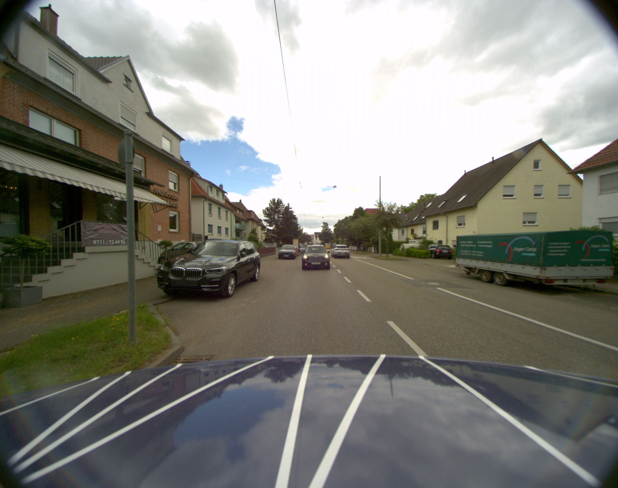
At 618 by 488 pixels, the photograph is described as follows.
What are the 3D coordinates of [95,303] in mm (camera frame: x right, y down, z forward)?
(-5708, 1516, 5765)

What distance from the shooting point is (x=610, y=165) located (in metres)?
13.4

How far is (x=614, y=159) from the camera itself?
1365 cm

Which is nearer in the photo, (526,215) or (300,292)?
(300,292)

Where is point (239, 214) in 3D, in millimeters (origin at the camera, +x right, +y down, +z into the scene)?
(-15358, -6782, 46742)

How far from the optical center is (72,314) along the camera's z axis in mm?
4832

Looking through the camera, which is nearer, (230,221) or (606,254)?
(606,254)

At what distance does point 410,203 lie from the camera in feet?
228

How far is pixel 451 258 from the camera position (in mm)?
22263

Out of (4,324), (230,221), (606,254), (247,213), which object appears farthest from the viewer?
(247,213)

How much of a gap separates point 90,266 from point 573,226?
36.5 m

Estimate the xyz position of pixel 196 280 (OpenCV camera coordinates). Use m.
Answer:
(-2.99, 0.88, 5.69)

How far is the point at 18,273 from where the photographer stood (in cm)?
522

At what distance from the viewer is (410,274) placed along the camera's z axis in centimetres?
1248

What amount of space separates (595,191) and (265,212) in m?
45.8

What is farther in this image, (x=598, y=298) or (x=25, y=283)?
(x=598, y=298)

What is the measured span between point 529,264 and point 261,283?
386 inches

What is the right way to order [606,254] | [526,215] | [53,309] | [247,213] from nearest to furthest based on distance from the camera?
[53,309] < [606,254] < [526,215] < [247,213]

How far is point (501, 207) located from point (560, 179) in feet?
21.1

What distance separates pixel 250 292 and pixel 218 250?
1.86 metres

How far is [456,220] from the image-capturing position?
25240mm

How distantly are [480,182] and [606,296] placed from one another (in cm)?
2283

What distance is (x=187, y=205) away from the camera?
744 inches
